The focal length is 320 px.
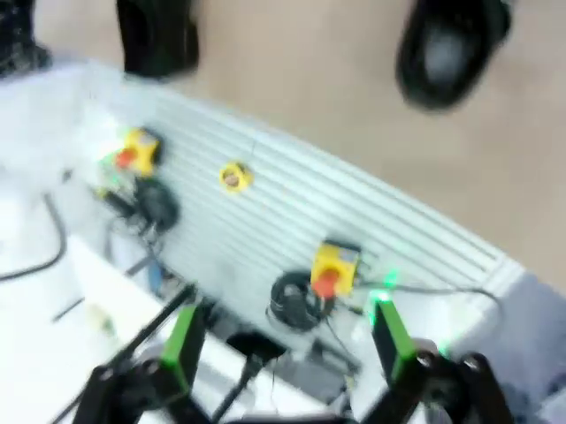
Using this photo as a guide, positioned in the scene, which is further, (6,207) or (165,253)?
(165,253)

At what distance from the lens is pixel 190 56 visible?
349 millimetres

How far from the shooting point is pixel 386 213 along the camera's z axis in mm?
517

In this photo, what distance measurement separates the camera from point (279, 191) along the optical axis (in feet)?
1.961

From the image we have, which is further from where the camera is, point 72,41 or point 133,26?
point 72,41

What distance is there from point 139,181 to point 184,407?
2.419 feet

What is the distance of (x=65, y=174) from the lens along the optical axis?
23.57 inches

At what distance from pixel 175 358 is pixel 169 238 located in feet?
2.569

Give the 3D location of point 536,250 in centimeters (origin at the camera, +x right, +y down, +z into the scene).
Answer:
(29.9, 3.9, 29.5)

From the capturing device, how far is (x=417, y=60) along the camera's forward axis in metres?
0.201

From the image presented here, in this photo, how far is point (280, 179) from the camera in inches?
22.96

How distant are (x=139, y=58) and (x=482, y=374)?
39.7 centimetres

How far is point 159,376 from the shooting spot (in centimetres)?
9.0

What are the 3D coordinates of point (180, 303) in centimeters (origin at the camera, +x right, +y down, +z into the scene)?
(-21.1, 17.7, 62.4)

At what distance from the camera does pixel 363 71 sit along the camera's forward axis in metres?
0.301

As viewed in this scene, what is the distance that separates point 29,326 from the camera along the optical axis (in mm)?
1435

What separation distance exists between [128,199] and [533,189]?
0.860 meters

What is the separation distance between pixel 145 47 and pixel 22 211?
45.9 cm

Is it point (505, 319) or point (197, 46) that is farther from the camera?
point (505, 319)

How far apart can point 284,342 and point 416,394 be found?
2.579 ft

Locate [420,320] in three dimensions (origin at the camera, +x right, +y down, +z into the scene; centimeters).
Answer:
(23.3, 17.4, 49.4)

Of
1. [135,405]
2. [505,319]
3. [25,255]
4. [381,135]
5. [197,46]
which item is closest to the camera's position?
[135,405]

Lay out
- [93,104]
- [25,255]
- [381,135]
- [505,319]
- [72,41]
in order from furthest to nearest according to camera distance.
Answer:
[25,255]
[505,319]
[93,104]
[72,41]
[381,135]
